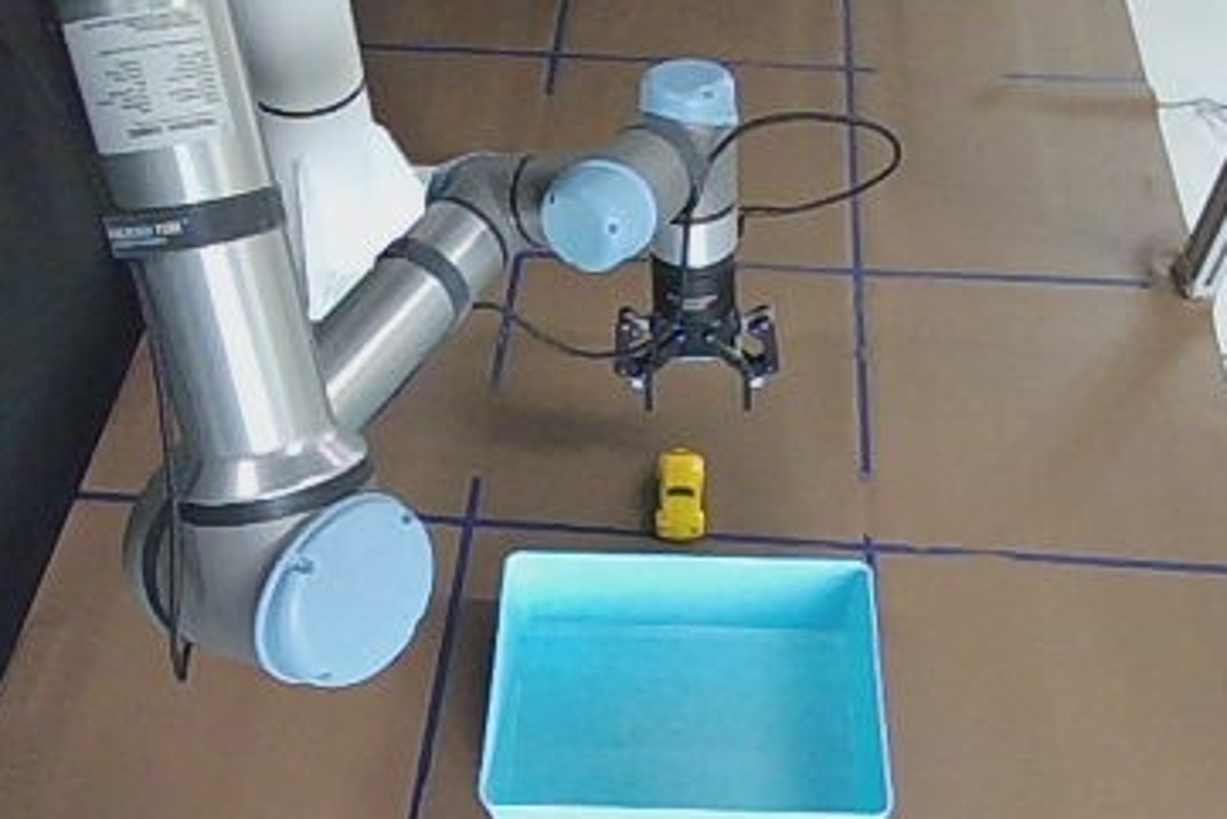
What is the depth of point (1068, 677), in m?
1.155
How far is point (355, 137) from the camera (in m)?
1.321
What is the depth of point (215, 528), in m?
0.701
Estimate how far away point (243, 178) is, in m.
0.649
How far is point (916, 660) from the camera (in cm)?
116.5
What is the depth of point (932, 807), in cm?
107.9
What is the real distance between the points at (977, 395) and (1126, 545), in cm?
23.0
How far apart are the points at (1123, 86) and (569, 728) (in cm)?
118.8
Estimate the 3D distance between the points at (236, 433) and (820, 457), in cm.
74.1
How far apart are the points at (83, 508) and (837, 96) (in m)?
1.074
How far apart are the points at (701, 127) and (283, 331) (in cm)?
42.4
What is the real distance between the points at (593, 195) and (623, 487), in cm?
42.1
